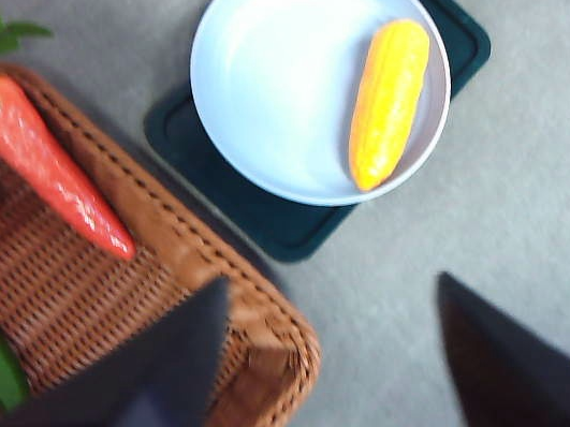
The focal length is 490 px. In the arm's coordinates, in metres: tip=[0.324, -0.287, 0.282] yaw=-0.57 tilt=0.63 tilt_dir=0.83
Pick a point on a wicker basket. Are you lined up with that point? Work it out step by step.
Wicker basket: pixel (66, 303)
Spot straight below the gripper: (296, 295)
Offset right in the image ≈ -0.157 m
Offset up in the image ≈ -0.003 m
Image right, in the arm's axes = (cos(yaw), sin(yaw)) = (cos(-0.57), sin(-0.57)) = (0.842, -0.540)
Image up, in the arm's axes = (-sin(yaw), cos(yaw)) = (0.540, 0.842)
Move = offset right · image right + offset up · image up = -0.157 · (0.842, -0.540) + (-0.003) · (0.540, 0.842) = (-0.134, 0.082) m
Goal = tip + move = (0.324, -0.287) + (-0.134, 0.082) = (0.190, -0.205) m
Distance to move = √((-0.134)² + 0.082²) = 0.157 m
Lined up (within 0.02 m)? 0.157 ≥ 0.02, so no
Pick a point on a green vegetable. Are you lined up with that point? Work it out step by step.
Green vegetable: pixel (1, 35)
Spot straight below the gripper: (296, 295)
Offset right in the image ≈ -0.182 m
Offset up in the image ≈ 0.152 m
Image right, in the arm's axes = (cos(yaw), sin(yaw)) = (cos(-0.57), sin(-0.57)) = (0.842, -0.540)
Image up, in the arm's axes = (-sin(yaw), cos(yaw)) = (0.540, 0.842)
Move = offset right · image right + offset up · image up = -0.182 · (0.842, -0.540) + 0.152 · (0.540, 0.842) = (-0.071, 0.226) m
Goal = tip + move = (0.324, -0.287) + (-0.071, 0.226) = (0.253, -0.061) m
Distance to move = √((-0.071)² + 0.226²) = 0.237 m
Lined up (within 0.02 m)? 0.237 ≥ 0.02, so no
